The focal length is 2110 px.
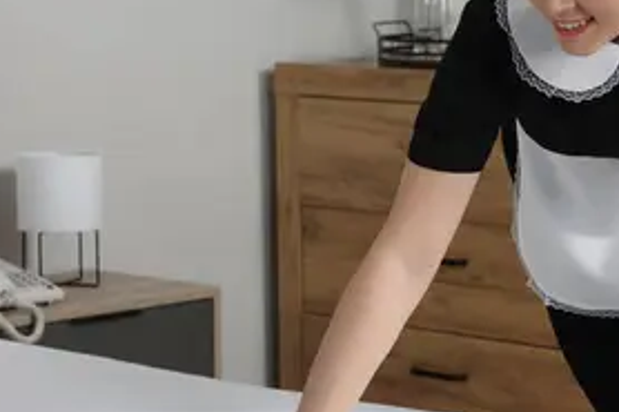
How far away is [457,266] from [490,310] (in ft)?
0.39

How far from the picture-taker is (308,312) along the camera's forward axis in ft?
15.1

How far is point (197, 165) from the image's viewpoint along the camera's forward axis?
178 inches

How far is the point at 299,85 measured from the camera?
14.9ft

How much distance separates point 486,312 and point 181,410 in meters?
1.77

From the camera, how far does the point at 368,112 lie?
14.5 ft

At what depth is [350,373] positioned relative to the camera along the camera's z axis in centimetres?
214

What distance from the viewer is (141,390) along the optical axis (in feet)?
9.00

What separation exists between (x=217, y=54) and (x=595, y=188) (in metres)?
2.16

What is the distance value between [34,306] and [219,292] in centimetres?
41

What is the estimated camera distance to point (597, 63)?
230 centimetres

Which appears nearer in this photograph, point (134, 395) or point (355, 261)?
point (134, 395)

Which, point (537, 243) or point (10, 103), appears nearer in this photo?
point (537, 243)

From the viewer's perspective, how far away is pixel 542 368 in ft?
13.8

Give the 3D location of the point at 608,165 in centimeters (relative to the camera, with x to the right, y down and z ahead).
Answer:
(35, -5, 242)

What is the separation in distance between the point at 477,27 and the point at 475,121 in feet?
0.37

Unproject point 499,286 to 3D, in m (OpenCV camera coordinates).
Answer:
(0.38, 0.16, 4.24)

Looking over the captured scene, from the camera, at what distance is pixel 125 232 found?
4.40 meters

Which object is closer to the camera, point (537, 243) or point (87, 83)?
point (537, 243)

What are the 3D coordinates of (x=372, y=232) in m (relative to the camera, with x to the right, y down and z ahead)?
(0.13, 0.06, 4.44)

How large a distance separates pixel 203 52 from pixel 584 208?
6.95 feet
